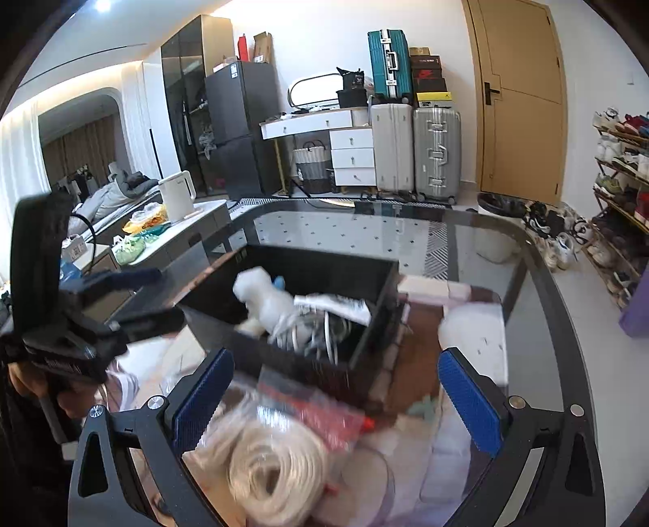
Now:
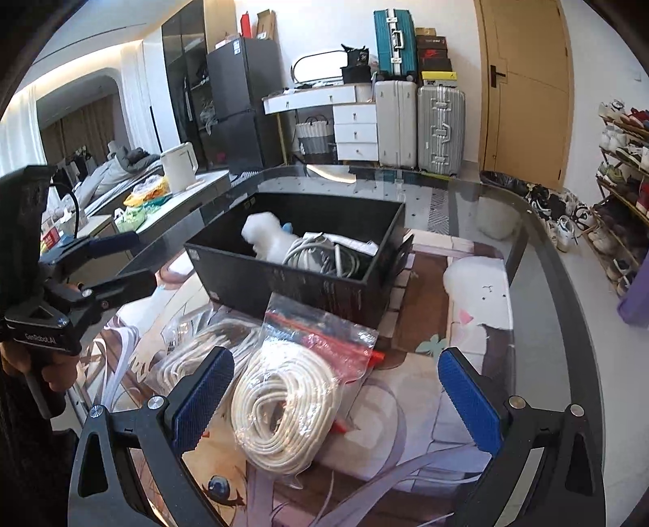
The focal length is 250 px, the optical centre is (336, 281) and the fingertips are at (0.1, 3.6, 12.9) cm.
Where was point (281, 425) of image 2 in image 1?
[276, 489]
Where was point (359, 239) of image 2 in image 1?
[353, 296]
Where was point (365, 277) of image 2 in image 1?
[353, 359]
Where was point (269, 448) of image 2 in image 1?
[266, 508]
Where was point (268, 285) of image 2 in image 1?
[260, 355]
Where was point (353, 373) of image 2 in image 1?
[342, 446]
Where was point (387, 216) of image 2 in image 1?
[380, 275]
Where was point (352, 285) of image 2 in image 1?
[339, 371]
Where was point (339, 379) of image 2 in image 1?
[329, 451]
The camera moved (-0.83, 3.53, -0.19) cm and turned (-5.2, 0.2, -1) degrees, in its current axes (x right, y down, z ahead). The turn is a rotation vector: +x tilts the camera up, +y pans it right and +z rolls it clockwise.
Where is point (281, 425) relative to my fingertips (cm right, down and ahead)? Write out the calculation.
Match in image 1: (276, 489)
Lens distortion: too large to triangulate
Depth by eye ≈ 11.9 cm
Right of the camera ≈ -3.1 cm
Down from the camera ≈ 8.0 cm
Offset = (right, down, depth) − fingertips = (-3.1, 8.0, 11.9) − (0.1, 3.6, 12.9) = (-3.2, 4.4, -1.0) cm
Between the fingers? no
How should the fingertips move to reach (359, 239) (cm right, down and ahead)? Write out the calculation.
Match in image 1: (353, 296)
Lens distortion: small
Corrected for the turn = (353, 296) rotated by (5.2, -0.2, 1) degrees = (352, 274)
Shift in y = 274 − 239 = 35 px
Pixels from centre = 274 − 281 = -7 px
Depth = (focal length × move down − pixels from centre × move ahead) / shift = (250 × 3.53 − (-7) × (-0.19)) / 35 = (882.5 − 1.33) / 35 = 881.17 / 35 = 25.2 cm
Right of the camera = (x − centre x) × depth / focal length = (359 − 336) × 25.2 / 250 = 2.3 cm
Down from the camera = (y − centre y) × depth / focal length = (239 − 281) × 25.2 / 250 = -4.2 cm
Offset = (right, down, depth) − fingertips = (2.3, -4.2, 25.2) − (0.1, 3.6, 12.9) = (2.2, -7.8, 12.3) cm
Between the fingers? no
